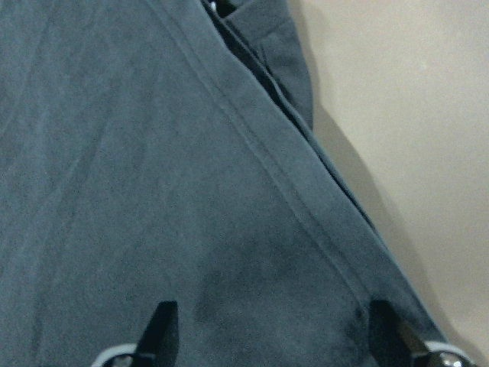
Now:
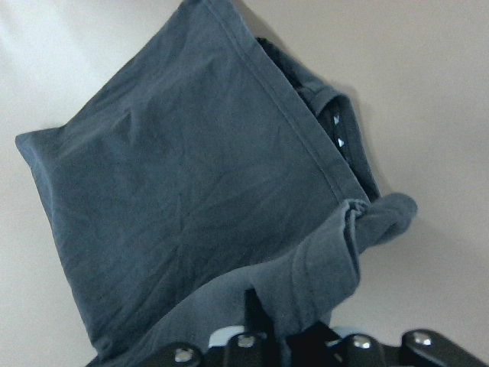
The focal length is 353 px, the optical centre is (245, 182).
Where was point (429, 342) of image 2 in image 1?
on the gripper
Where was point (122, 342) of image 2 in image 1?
out of view
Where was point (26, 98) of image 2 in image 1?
out of view
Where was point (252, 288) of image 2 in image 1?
on the gripper
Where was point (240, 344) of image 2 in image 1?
on the gripper
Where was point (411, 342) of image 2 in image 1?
on the gripper
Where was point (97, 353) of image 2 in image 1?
out of view
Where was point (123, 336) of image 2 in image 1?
out of view
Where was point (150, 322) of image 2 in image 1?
out of view
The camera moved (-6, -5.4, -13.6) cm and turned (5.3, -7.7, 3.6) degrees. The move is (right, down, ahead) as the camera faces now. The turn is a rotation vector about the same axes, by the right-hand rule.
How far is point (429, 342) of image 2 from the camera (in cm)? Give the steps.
Same point in image 1: it moves with the camera, so can't triangulate
Depth ≈ 10.2 cm
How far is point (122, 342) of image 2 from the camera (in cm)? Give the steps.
Same point in image 1: out of view, so can't triangulate
Depth ≈ 36.0 cm
